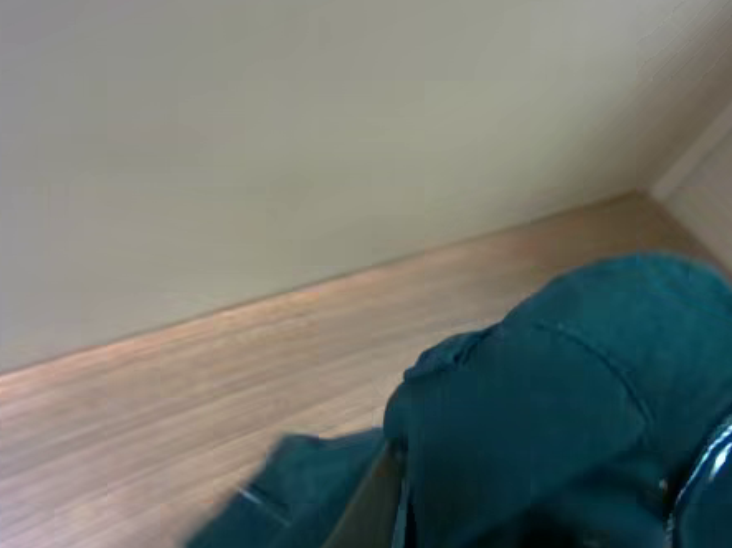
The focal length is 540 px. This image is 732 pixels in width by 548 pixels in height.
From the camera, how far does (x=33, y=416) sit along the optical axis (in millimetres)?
484

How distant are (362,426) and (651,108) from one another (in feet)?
1.73

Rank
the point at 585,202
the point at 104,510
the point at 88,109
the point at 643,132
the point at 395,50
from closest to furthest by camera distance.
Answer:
the point at 88,109 < the point at 395,50 < the point at 104,510 < the point at 643,132 < the point at 585,202

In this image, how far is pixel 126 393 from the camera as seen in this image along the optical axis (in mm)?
508

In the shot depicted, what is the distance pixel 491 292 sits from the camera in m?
0.66

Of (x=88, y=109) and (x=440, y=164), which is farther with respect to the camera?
(x=440, y=164)

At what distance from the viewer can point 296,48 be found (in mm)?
364

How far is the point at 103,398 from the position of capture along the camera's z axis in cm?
50.3

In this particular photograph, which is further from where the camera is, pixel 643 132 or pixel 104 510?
pixel 643 132

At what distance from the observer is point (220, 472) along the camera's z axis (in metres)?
0.48

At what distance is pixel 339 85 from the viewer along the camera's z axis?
40.5 cm

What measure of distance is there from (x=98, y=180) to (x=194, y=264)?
13.4 cm

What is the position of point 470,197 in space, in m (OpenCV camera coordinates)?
(0.125, -0.092, 0.630)

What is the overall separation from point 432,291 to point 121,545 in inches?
15.42

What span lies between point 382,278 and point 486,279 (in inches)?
5.38

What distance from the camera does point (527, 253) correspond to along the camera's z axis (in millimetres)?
721

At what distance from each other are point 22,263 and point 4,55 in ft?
0.56

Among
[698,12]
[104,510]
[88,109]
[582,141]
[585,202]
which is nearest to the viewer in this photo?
[88,109]

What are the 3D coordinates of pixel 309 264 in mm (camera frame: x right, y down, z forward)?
(-58, -10, 589)

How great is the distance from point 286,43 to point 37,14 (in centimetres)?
13.5

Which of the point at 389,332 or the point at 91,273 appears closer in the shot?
the point at 91,273

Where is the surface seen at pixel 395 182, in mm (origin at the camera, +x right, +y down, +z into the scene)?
(31, -92, 538)

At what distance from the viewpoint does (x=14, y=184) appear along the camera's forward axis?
359mm
